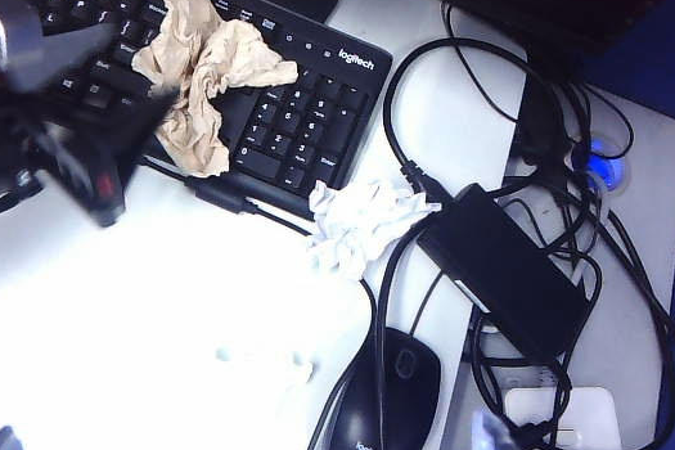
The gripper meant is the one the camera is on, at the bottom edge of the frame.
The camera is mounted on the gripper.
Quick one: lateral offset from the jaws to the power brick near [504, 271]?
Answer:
15.0 centimetres to the right
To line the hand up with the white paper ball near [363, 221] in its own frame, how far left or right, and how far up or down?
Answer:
4.5 centimetres to the right, 14.2 centimetres down
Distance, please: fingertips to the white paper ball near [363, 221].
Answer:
31.8 centimetres
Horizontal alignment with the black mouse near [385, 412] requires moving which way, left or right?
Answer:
right
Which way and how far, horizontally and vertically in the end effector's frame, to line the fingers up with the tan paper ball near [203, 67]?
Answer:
6.7 centimetres to the left, 4.9 centimetres down
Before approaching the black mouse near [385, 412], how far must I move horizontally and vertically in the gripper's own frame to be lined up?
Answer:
5.6 centimetres to the right, 21.7 centimetres down
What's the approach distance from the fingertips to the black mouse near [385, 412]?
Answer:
18.1 centimetres
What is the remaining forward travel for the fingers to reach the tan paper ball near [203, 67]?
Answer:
33.1 centimetres
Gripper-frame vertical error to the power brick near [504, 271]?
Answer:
18.4 centimetres down
